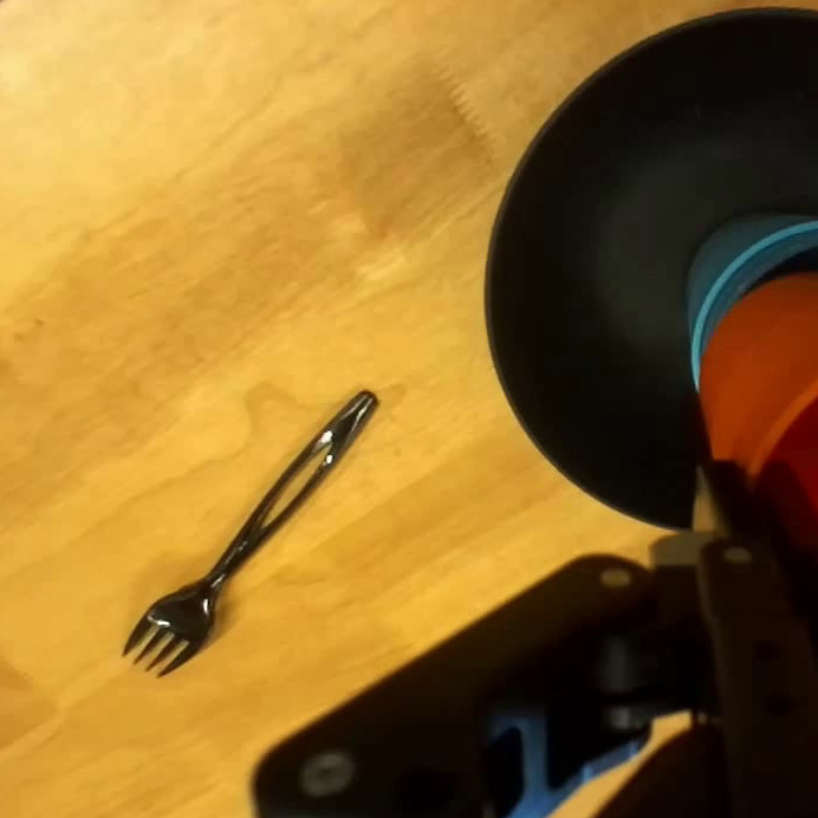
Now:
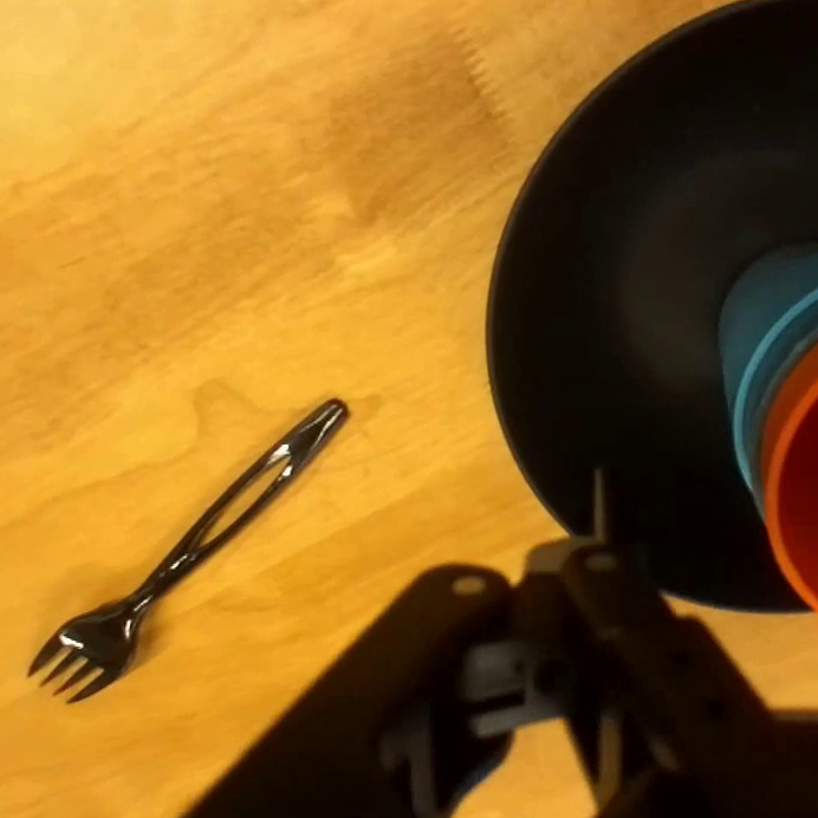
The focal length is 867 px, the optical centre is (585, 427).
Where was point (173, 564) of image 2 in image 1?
[239, 546]
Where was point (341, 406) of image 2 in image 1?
[370, 396]
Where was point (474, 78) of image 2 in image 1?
[458, 108]
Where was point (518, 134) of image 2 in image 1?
[499, 151]
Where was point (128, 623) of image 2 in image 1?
[205, 601]
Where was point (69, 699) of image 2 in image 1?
[159, 673]
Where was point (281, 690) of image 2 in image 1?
[340, 651]
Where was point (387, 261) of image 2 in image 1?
[399, 269]
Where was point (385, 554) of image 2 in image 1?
[419, 523]
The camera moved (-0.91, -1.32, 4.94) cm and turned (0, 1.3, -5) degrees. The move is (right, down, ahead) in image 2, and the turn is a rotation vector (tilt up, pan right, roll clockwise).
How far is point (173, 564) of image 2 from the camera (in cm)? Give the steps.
Same point in image 1: (239, 546)
Lens distortion: small
With the camera's turn undone = (239, 546) rotated by (0, -1.3, 5) degrees = (207, 515)
Disparity in y = 515 - 564 = -49 px
Pixels from centre = 515 - 427 = 88 px
Depth = (focal length × move down - pixels from centre × move ahead) / disparity = (867 × (-1.32) - 88 × 4.94) / (-49) = (-1144.44 - 434.72) / (-49) = -1579.16 / (-49) = 32.2 cm
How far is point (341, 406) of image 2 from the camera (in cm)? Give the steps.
Same point in image 1: (370, 396)
Lens distortion: small
With the camera's turn undone = (370, 396) rotated by (0, -1.3, 5) degrees = (353, 376)
Disparity in y = 376 - 406 = -30 px
Pixels from centre = 376 - 427 = -51 px
Depth = (focal length × move down - pixels from centre × move ahead) / disparity = (867 × (-1.32) - (-51) × 4.94) / (-30) = (-1144.44 - (-251.94)) / (-30) = -892.5 / (-30) = 29.8 cm
